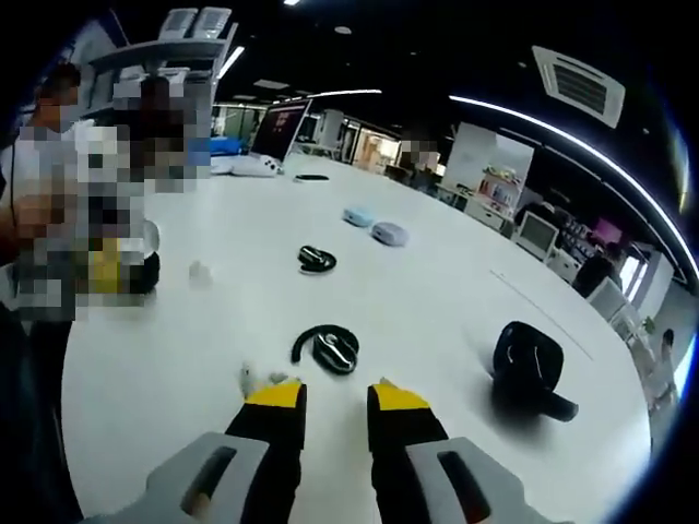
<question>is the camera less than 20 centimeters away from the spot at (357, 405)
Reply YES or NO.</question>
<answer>YES.</answer>
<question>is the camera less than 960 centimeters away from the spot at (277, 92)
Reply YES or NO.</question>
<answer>YES.</answer>
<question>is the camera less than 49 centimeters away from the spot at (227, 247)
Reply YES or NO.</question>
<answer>YES.</answer>
